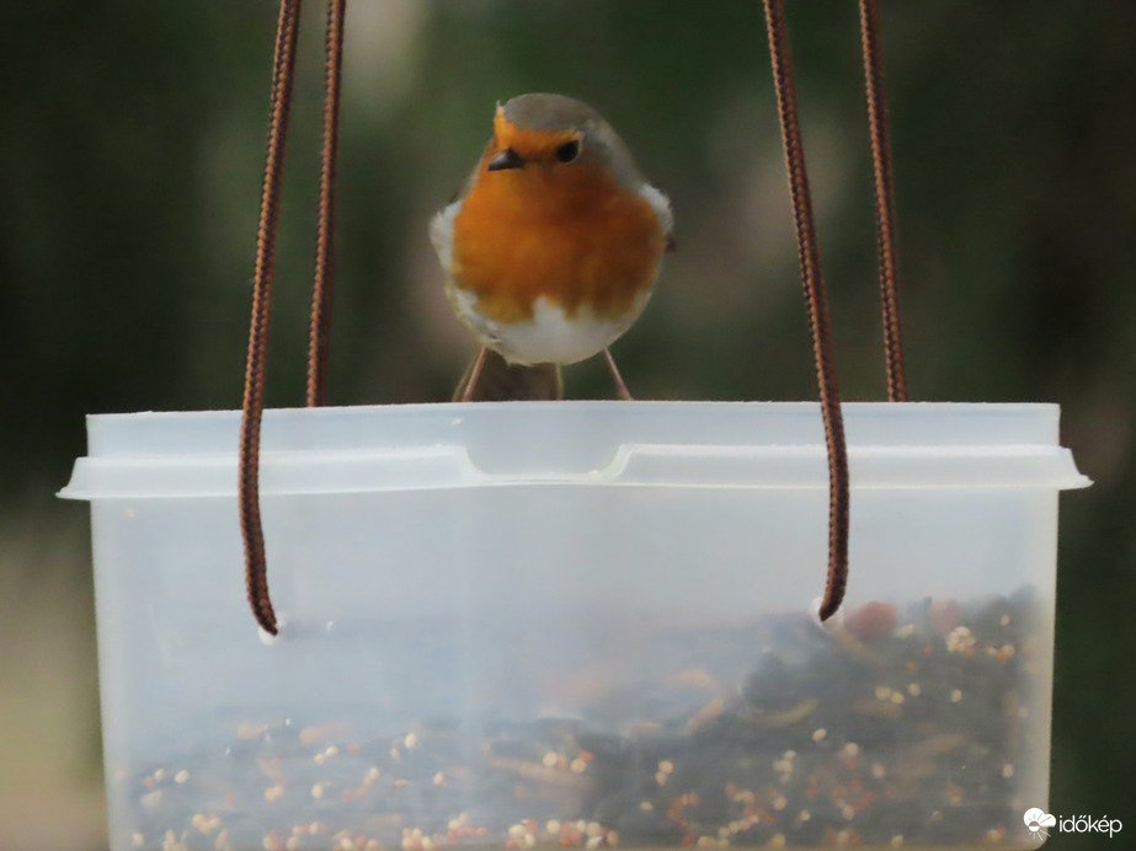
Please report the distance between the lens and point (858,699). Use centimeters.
33.2
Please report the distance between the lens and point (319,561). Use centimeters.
33.0
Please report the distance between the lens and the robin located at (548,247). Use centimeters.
43.9
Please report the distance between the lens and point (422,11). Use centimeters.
56.4
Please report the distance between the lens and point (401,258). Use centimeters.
56.8
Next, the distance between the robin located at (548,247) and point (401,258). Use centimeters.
13.9
